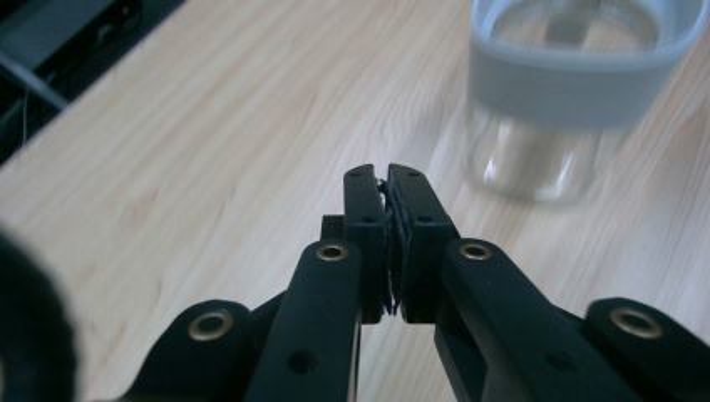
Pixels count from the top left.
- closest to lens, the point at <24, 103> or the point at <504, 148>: point at <504, 148>
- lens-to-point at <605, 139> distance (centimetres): 21.4
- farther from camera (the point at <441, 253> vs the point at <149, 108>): point at <149, 108>
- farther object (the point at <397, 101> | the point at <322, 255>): point at <397, 101>
